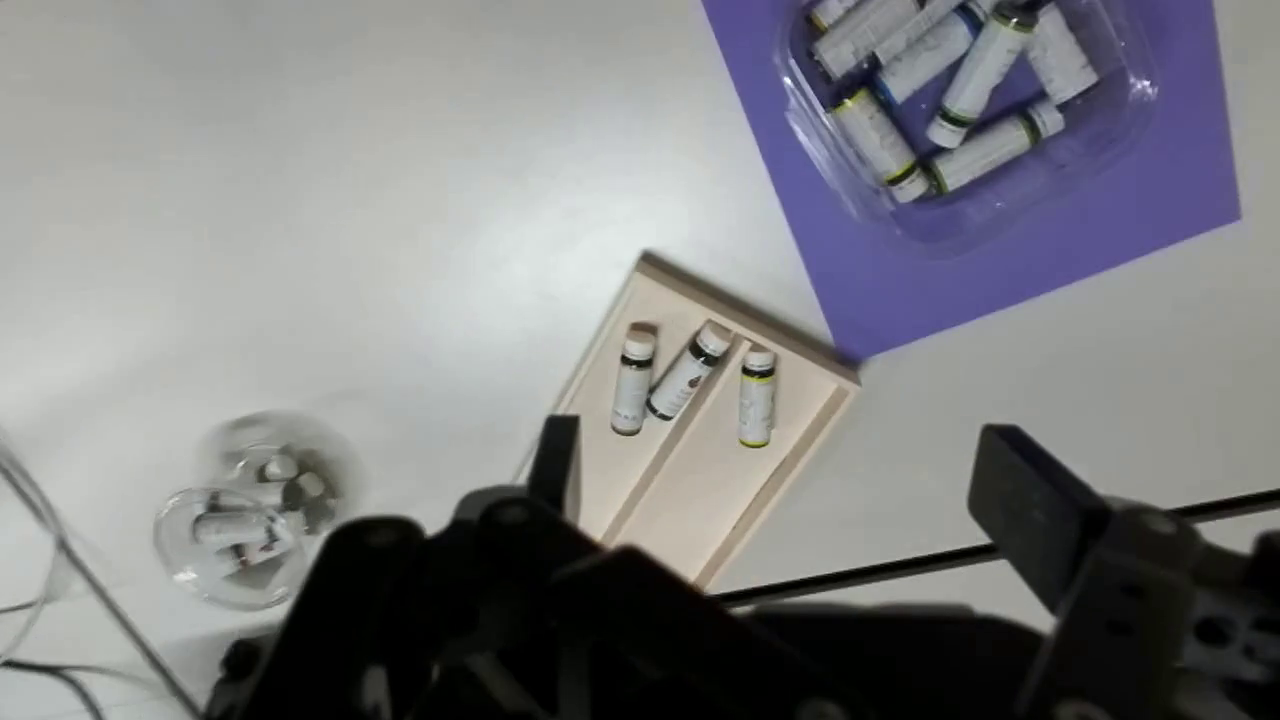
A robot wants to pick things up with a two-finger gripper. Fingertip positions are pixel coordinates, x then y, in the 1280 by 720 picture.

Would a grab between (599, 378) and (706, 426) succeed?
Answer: Yes

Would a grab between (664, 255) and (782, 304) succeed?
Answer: No

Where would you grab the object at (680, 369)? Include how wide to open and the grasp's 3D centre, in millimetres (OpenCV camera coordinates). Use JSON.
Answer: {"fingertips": [[653, 433], [703, 435]], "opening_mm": 39, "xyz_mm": [27, 54, 566]}

